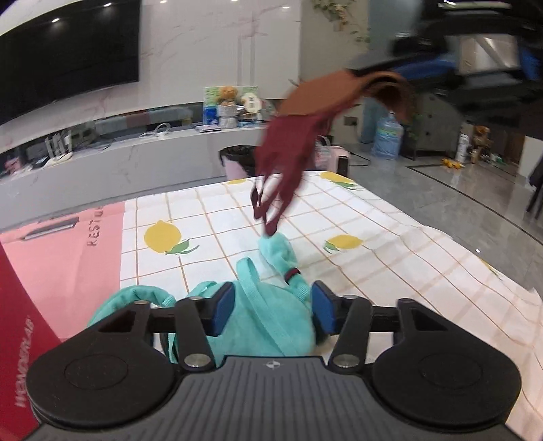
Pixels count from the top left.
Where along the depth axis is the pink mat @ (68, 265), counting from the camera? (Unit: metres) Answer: About 0.231 m
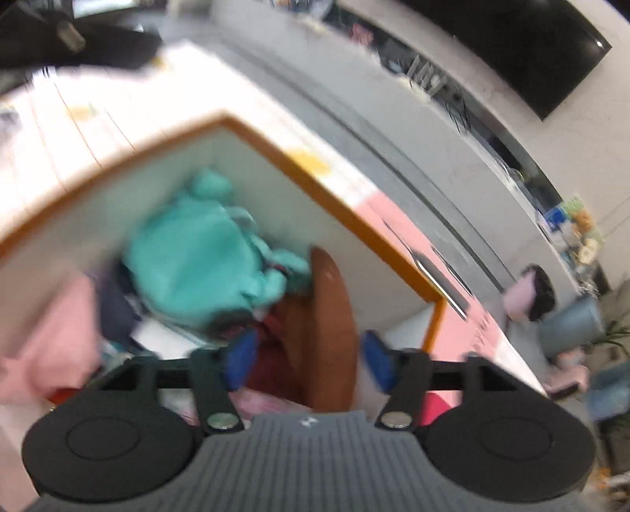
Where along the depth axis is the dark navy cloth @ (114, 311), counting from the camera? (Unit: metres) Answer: About 0.174 m
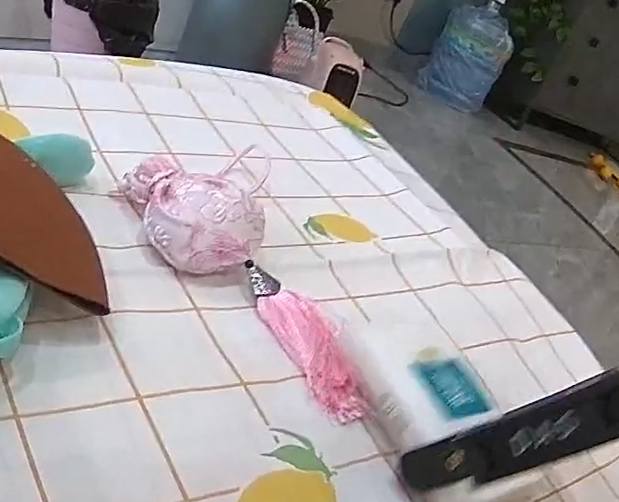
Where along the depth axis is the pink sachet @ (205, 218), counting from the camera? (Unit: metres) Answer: About 0.310 m
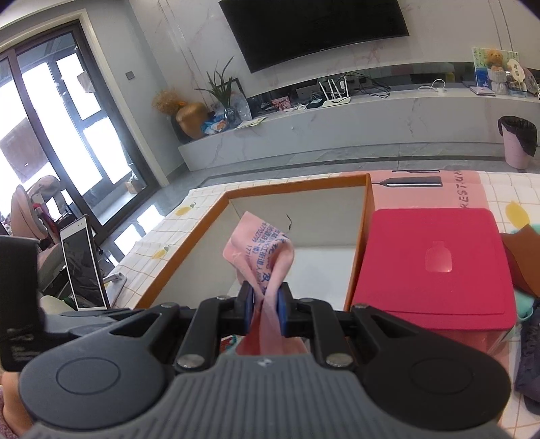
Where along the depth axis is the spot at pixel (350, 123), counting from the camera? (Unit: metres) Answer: About 1.459 m
